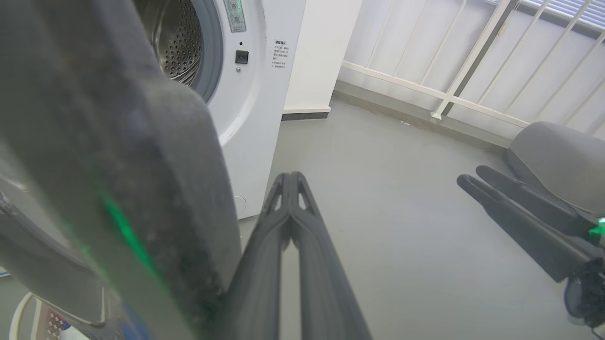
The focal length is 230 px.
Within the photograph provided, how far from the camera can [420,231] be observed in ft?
2.851

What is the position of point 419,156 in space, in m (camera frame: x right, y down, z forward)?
(0.685, -0.050, 1.338)

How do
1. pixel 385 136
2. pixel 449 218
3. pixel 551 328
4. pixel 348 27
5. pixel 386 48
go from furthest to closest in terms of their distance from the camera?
pixel 386 48 > pixel 385 136 > pixel 348 27 > pixel 449 218 > pixel 551 328

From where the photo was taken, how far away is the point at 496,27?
1.506 meters

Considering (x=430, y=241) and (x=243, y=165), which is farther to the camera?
(x=430, y=241)

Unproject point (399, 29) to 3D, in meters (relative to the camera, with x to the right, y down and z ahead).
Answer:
(0.733, -1.016, 1.698)

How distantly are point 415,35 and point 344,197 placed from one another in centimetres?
152.6

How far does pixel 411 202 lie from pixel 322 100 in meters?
0.731

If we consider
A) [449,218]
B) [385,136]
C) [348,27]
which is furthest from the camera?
[385,136]

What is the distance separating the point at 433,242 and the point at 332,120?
34.38 inches

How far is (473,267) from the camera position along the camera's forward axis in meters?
0.791

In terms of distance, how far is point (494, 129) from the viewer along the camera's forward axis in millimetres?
1885

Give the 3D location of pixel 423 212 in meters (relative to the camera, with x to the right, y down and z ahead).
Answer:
(0.512, 0.199, 0.960)

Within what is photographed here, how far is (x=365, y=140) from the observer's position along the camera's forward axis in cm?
134.2

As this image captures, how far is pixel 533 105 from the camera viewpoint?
64.99 inches

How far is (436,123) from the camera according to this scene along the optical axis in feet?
5.981

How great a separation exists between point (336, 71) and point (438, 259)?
1.011 meters

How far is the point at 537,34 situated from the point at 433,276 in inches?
71.46

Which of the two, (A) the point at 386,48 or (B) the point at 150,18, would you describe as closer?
(B) the point at 150,18

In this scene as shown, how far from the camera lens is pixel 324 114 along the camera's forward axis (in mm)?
1405

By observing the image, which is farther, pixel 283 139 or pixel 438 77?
pixel 438 77

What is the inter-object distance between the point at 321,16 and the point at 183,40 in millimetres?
655

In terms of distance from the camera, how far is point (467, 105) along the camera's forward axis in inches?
71.61
